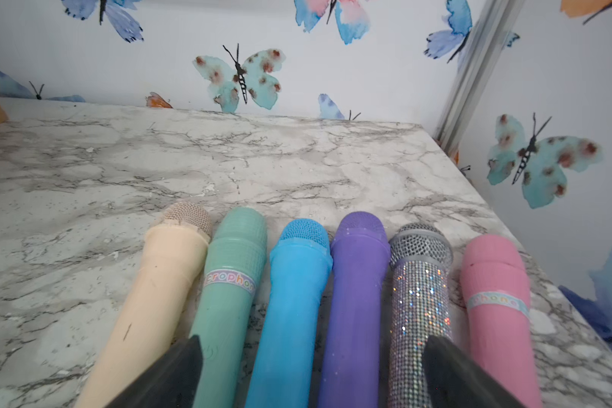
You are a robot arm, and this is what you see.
Operator: how far left-right is the beige microphone seen at [178, 235] relative to the hand
A. 0.09 meters to the left B. 0.09 meters to the right
Robot: A.
Operator: Does aligning the hand with the pink microphone seen at [494, 278] involve moving right?
A. Yes B. No
Robot: A.
Operator: What's the camera's distance to the pink microphone seen at [494, 278]?
A. 1.12 meters B. 0.19 meters C. 0.62 meters D. 0.34 meters
Robot: B.
Operator: move needed by the fingertips to reach the blue microphone seen at [277, 403], gripper frame
A. 0.01 meters to the left, then 0.05 meters down, then 0.01 meters forward B. 0.01 meters to the left, then 0.05 meters up, then 0.01 meters forward
Robot: A.
Operator: How far do I shift left or right to line up with the green microphone seen at [236, 251]?
A. 0.05 meters to the right B. 0.05 meters to the left
Robot: B.
Operator: Estimate how far the glitter microphone seen at [421, 262] sits to the left or right of the gripper tips.
A. 0.09 meters to the left B. 0.09 meters to the right
Robot: B.
Operator: The beige microphone seen at [178, 235] — how far ahead of the fingertips along the approach axis?
A. 0.05 meters B. 0.03 meters C. 0.17 meters D. 0.09 meters
Robot: D.
Operator: How far forward is the glitter microphone seen at [421, 262], measured from the fingertips along where the gripper points?
A. 0.14 meters B. 0.04 meters C. 0.06 meters D. 0.09 meters
Robot: D.
